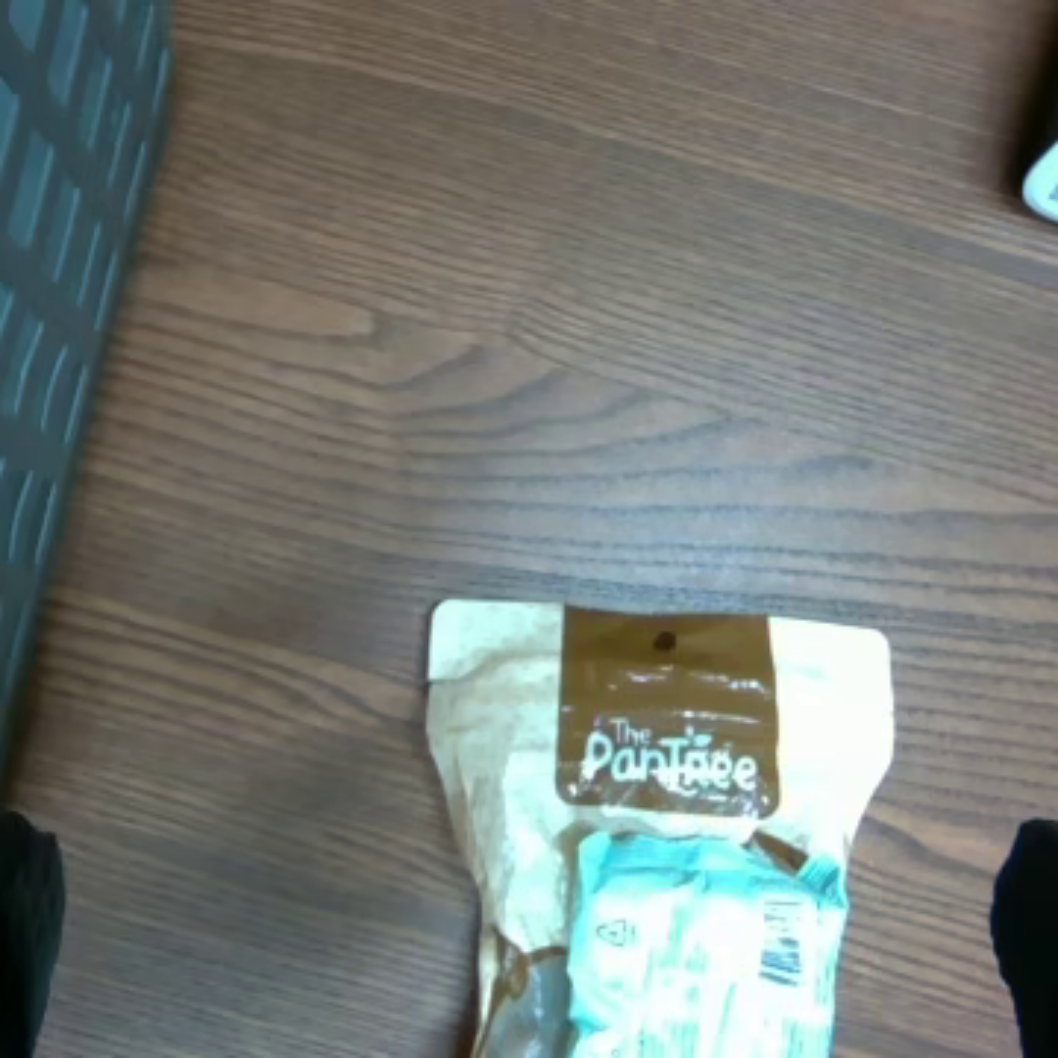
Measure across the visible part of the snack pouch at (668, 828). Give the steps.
Actual size ≈ 12.7 cm
Endpoints: (456, 828), (853, 828)
Size in the image = 853 − 456 = 397 px
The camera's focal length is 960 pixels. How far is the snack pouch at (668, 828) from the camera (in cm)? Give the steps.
Depth = focal length × actual size ÷ size in the image = 960 × 12.7 ÷ 397 = 30.7 cm
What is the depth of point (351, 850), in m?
0.323
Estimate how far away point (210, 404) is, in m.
0.336
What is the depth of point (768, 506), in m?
0.344
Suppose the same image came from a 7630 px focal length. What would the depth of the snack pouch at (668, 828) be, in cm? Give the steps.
Depth = focal length × actual size ÷ size in the image = 7630 × 12.7 ÷ 397 = 244.1 cm
